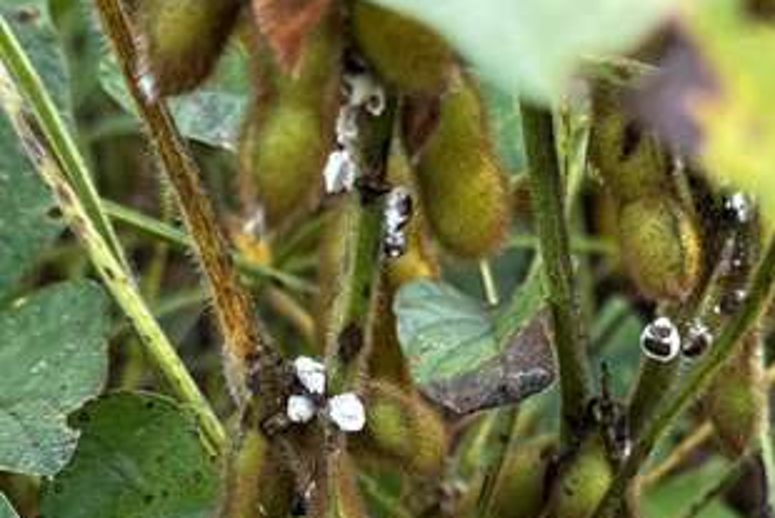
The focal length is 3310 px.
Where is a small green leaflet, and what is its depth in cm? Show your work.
Pixel: (473, 344)
Opposite edges: (396, 321), (553, 369)
Apparent size = √((553 − 396)² + (369 − 321)²) = 164 px
Real size ≈ 2.9 cm
Distance from the camera = focal length × real size / apparent size = 3310 × 2.9 / 164 = 58.5 cm
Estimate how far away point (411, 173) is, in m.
0.569
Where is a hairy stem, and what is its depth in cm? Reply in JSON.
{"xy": [168, 143], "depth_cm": 58.8}
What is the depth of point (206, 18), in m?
0.519
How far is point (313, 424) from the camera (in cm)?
56.4
